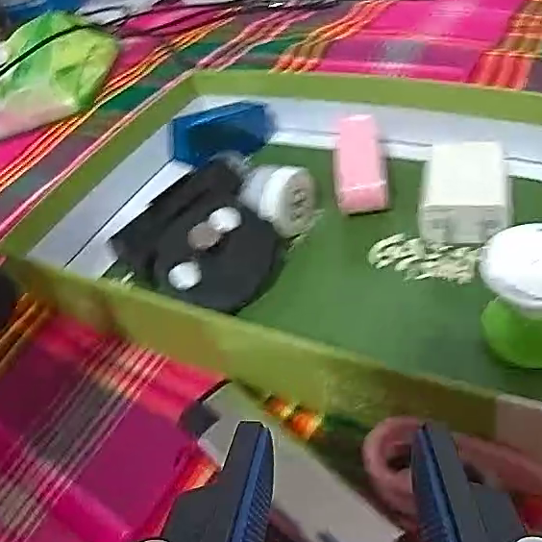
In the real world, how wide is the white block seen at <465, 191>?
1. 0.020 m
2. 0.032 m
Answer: 2
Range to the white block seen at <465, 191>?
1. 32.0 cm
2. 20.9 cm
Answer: 2
